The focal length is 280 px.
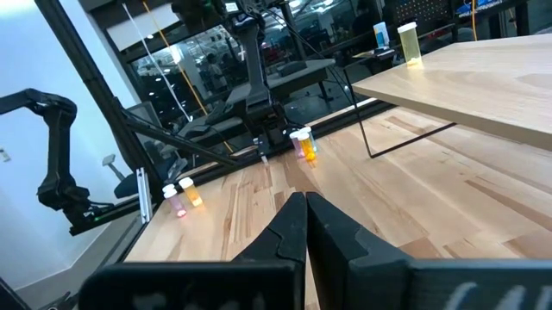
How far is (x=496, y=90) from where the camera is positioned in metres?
0.240

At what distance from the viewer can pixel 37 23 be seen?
8.762ft

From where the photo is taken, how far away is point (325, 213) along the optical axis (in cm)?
8.3

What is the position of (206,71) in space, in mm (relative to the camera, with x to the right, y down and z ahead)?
(-981, -1092, 3627)

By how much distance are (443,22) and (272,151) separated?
7.102ft

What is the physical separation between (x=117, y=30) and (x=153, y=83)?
75.3 centimetres

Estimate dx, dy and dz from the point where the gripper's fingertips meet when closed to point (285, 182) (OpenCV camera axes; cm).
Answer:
(-0.4, 4.0, 47.8)

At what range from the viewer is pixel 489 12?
2.217m

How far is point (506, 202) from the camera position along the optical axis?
0.319 meters

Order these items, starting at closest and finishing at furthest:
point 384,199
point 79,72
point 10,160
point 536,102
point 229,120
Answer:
point 536,102 < point 384,199 < point 79,72 < point 229,120 < point 10,160

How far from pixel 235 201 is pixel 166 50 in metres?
3.539

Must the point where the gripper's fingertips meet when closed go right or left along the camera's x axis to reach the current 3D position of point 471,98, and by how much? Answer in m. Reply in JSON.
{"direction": "right", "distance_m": 0.156}

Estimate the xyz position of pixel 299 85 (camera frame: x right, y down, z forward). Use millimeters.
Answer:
(69, -273, 1102)

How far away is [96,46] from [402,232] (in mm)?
3983

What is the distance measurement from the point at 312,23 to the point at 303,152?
3.406m

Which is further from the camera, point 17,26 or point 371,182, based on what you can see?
point 17,26

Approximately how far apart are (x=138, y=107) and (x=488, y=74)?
3048 millimetres

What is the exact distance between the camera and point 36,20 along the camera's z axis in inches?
104.95

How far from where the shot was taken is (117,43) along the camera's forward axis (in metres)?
3.479

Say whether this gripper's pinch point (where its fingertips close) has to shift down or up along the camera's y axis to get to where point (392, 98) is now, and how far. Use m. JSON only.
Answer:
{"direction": "up", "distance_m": 0.089}

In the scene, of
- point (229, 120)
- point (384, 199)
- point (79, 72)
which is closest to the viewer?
point (384, 199)

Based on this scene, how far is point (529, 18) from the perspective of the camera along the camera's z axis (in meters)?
2.678

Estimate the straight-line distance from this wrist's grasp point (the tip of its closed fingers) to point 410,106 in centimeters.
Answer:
24.8

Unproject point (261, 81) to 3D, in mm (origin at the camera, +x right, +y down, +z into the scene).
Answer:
(-52, -190, 720)

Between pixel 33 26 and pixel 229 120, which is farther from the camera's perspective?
pixel 33 26

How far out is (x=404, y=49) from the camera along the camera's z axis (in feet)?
1.490

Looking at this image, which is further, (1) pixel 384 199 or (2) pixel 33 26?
(2) pixel 33 26
